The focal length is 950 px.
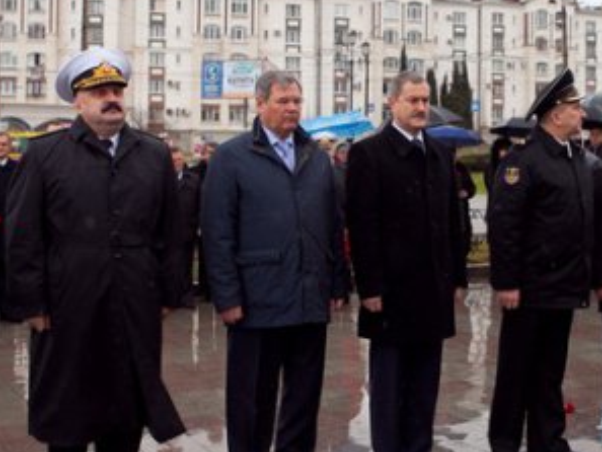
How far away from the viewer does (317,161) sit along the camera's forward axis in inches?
198

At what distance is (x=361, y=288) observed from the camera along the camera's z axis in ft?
16.4

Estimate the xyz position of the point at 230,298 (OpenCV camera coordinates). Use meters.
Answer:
(-0.34, 0.35, 4.74)

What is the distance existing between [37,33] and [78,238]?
82.1 metres

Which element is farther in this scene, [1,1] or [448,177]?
[1,1]

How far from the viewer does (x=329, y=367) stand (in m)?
7.95

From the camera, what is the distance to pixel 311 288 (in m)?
4.83

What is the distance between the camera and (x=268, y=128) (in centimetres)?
494

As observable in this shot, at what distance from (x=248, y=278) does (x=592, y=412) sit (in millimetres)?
2967

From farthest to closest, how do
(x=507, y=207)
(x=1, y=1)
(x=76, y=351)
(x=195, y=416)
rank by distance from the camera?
(x=1, y=1)
(x=195, y=416)
(x=507, y=207)
(x=76, y=351)

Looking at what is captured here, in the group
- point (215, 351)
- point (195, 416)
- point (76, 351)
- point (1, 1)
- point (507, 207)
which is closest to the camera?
point (76, 351)

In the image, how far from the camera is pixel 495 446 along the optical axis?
5354 millimetres

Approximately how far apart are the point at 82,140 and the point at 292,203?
3.49 feet

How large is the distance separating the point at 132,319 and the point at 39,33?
82.1 meters

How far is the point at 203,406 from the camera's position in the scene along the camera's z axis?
6820 mm

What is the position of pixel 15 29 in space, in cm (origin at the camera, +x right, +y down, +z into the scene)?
(-2365, -1651, 8129)

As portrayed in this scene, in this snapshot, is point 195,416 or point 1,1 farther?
point 1,1

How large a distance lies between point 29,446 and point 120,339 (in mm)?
1814

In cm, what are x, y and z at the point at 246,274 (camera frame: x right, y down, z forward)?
(-27, 24, 485)

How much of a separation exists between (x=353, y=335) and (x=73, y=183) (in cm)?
518

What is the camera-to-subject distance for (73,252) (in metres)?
4.44

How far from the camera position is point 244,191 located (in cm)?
484

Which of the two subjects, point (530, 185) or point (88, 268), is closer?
point (88, 268)
